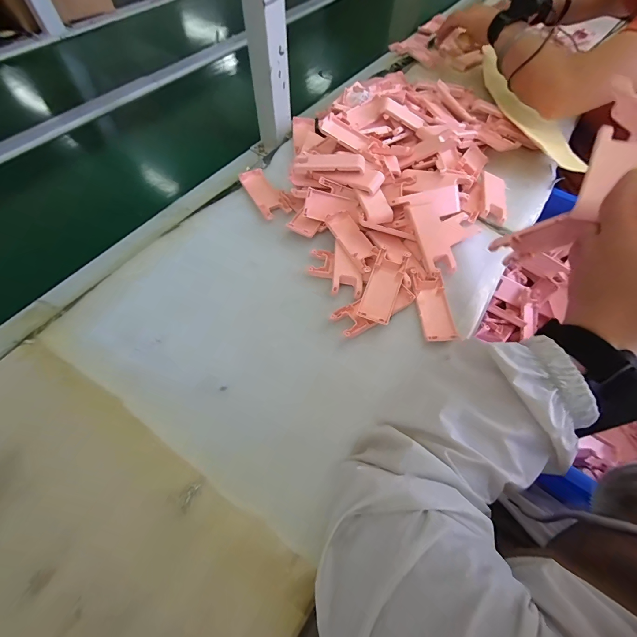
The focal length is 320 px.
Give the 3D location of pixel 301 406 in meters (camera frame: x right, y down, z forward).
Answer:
(-0.019, 0.098, 0.354)

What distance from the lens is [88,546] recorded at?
259 millimetres

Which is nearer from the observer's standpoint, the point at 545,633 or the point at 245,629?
the point at 545,633

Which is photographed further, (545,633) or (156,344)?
(156,344)

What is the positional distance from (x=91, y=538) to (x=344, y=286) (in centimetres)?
35.0

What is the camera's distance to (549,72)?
0.528 metres

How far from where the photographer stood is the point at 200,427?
318 mm

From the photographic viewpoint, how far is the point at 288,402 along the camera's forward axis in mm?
354

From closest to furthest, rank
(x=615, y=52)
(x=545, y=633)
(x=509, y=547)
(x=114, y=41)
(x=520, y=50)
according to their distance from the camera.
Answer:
(x=545, y=633) < (x=509, y=547) < (x=615, y=52) < (x=520, y=50) < (x=114, y=41)

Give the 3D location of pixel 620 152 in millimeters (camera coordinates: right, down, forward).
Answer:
(254, -140, 267)

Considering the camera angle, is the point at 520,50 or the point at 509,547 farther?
the point at 520,50

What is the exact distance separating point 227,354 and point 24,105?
2.825 feet

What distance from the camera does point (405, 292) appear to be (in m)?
0.401

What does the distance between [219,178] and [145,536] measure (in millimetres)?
485

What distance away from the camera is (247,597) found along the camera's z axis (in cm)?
29.5

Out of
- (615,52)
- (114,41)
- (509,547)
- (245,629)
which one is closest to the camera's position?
(245,629)

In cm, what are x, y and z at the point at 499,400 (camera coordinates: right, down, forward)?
(12.6, 5.7, 22.1)

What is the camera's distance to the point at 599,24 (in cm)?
78.9

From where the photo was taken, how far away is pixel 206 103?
96.9 centimetres

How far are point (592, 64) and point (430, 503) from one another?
0.708m

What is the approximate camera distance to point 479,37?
0.656 metres

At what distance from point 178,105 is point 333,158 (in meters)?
0.811

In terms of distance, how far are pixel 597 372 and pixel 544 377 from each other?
1.29 inches
